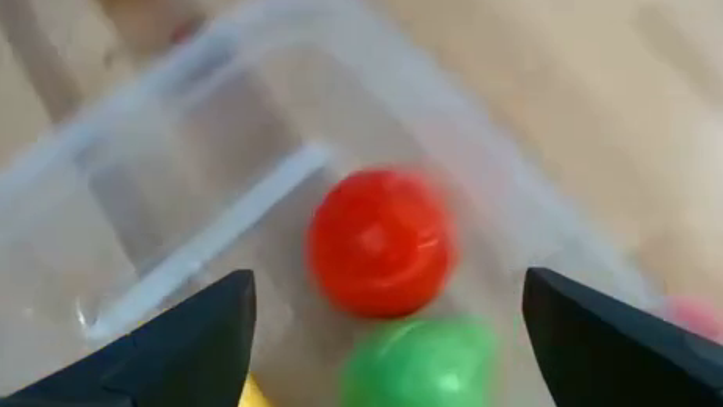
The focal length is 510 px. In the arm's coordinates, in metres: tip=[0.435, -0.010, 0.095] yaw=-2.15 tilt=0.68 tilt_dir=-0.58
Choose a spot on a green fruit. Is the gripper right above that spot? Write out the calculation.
Green fruit: at (423, 367)
Spot straight below the gripper: (376, 323)
Gap right in the picture: about 0.013 m
Gap up in the picture: about -0.014 m
Picture right, in the arm's axes = (cos(yaw), sin(yaw)) = (cos(-2.15), sin(-2.15)) = (-0.547, -0.837)
Picture up, in the arm's axes = (-sin(yaw), cos(yaw)) = (0.837, -0.547)
Move = gap right * picture right + gap up * picture up = 0.013 * (-0.547, -0.837) + (-0.014) * (0.837, -0.547) = (-0.019, -0.003) m
Goal = tip + move = (0.435, -0.010) + (-0.019, -0.003) = (0.416, -0.013) m
Length of the move = sqrt((-0.019)^2 + (-0.003)^2) = 0.019 m
Lined up (within 0.02 m)? 0.019 < 0.02, so yes
